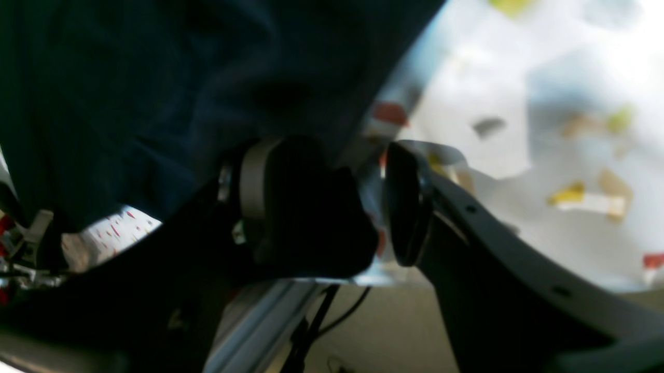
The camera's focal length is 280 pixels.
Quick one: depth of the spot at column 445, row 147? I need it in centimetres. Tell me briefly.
The spot at column 445, row 147 sits 10.1 cm from the camera.
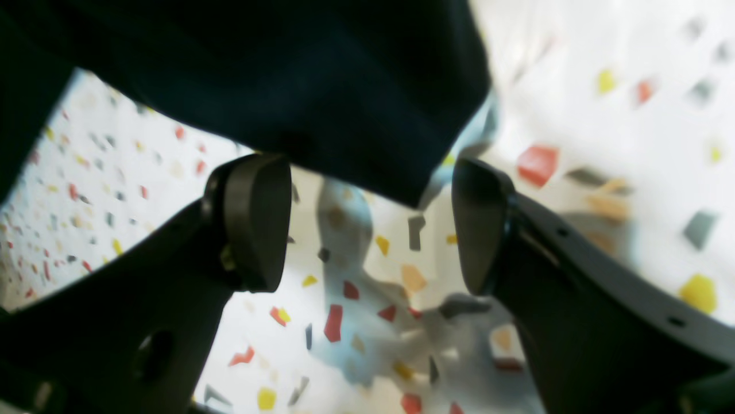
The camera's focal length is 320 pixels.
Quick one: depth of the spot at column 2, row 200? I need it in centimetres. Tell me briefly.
The spot at column 2, row 200 sits 29.8 cm from the camera.
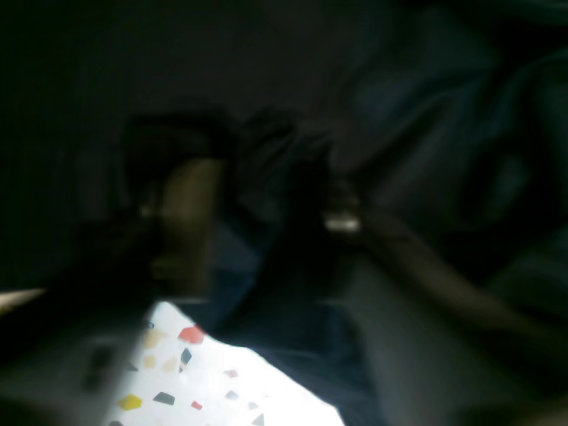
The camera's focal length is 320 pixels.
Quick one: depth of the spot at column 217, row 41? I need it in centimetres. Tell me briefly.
The spot at column 217, row 41 sits 12.8 cm from the camera.
